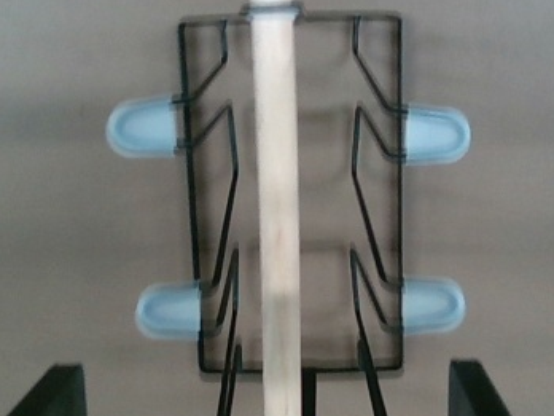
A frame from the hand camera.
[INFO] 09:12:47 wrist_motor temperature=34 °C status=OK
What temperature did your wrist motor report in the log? My wrist motor reported 34 °C.
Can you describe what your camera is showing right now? I see a black wire rack with four light blue tips sticking out at its sides and a pale bar running down its middle, on a plain greyish surface.
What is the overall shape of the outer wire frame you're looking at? Roughly rectangular.
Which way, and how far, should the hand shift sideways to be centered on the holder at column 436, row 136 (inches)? right: 2.3 inches
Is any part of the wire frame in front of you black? Yes, the wire frame is black.
